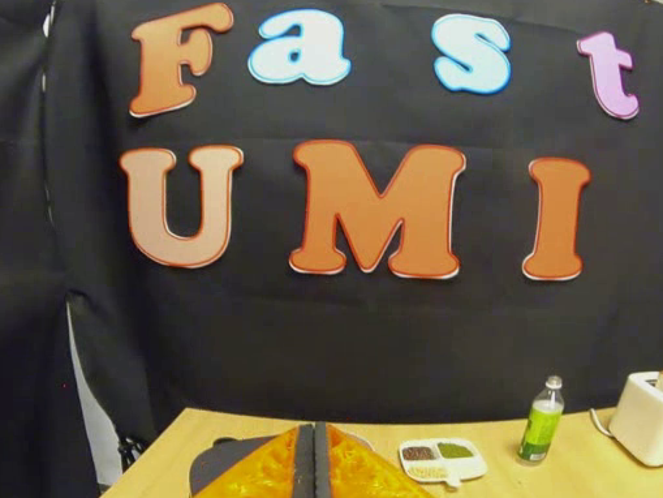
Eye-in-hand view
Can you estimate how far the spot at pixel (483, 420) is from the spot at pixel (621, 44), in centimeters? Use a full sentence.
The straight-line distance between the spot at pixel (621, 44) and the spot at pixel (483, 420) is 116.9 centimeters.

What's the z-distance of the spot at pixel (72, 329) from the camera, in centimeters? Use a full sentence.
From where the picture was taken, the spot at pixel (72, 329) is about 93.1 centimeters away.

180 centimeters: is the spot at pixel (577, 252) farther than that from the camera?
No

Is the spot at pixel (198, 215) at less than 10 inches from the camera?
No

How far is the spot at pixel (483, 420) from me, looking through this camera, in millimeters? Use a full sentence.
The camera is separated from the spot at pixel (483, 420) by 890 millimeters.

